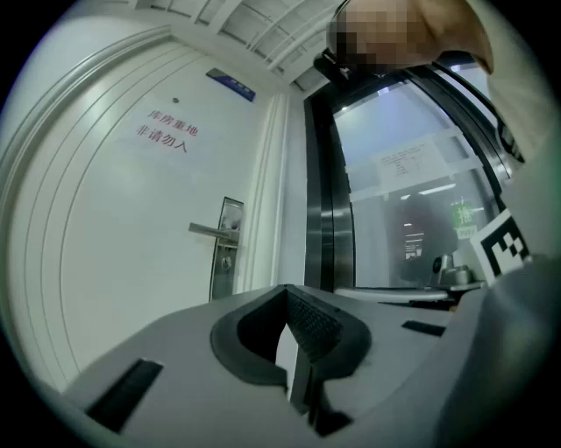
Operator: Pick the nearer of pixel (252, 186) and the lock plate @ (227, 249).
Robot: the lock plate @ (227, 249)
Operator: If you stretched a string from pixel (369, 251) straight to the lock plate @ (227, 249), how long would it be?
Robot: 56.8 centimeters
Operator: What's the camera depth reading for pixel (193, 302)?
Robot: 28.7 centimeters
